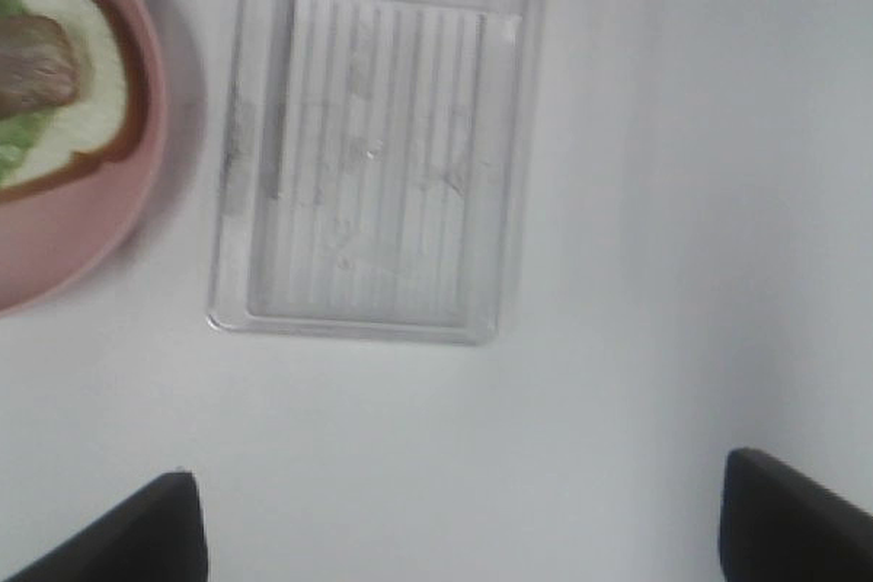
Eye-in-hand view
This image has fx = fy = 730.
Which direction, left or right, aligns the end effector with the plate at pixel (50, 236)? left
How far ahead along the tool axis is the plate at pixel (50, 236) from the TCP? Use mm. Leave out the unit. 254
